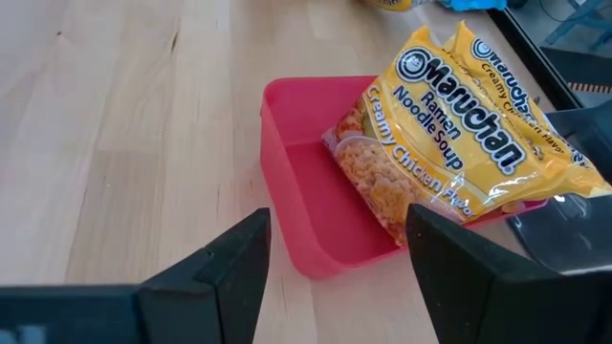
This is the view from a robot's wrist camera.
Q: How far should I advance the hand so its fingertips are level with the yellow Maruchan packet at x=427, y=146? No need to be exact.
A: 10 cm.
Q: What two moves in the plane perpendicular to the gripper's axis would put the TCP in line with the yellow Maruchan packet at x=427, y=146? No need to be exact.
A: 7 cm to the right, 0 cm up.
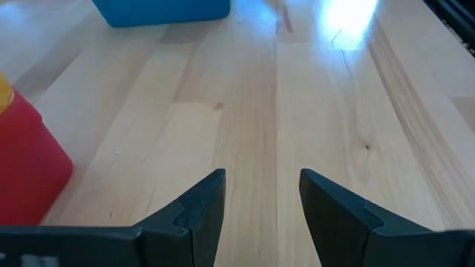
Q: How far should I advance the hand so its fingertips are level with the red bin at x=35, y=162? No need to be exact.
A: 4 cm.
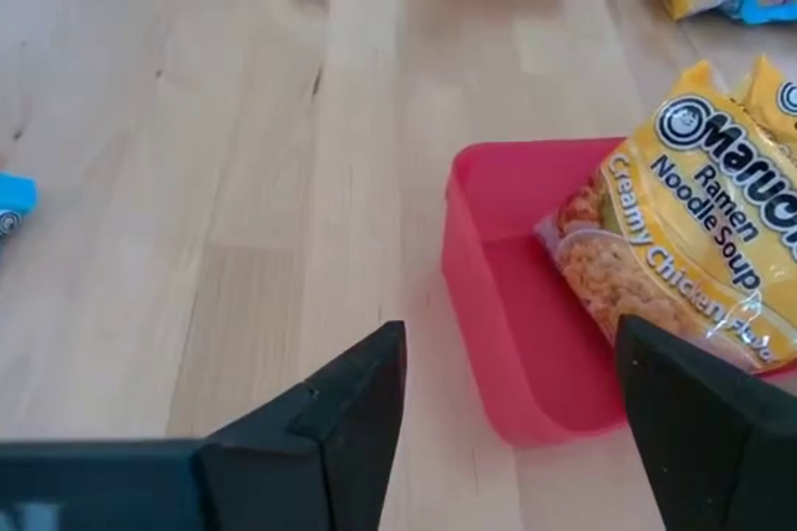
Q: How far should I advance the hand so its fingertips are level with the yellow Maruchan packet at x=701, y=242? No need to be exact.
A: 9 cm.
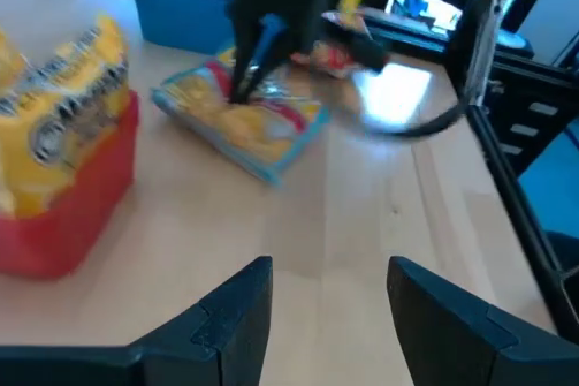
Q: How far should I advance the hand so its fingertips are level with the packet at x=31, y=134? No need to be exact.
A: 7 cm.
